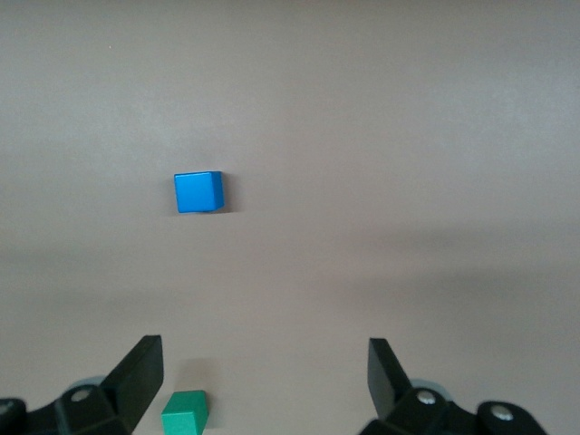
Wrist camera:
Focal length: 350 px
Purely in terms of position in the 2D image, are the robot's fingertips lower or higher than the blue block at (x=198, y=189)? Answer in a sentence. The robot's fingertips are lower in the 2D image.
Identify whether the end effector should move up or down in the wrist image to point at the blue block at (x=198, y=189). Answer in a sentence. Go up to aim at the blue block at (x=198, y=189).
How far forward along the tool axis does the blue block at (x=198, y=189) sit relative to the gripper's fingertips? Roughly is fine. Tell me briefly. The blue block at (x=198, y=189): 291 mm.
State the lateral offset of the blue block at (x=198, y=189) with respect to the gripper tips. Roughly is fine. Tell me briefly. About 106 mm to the left, I think.
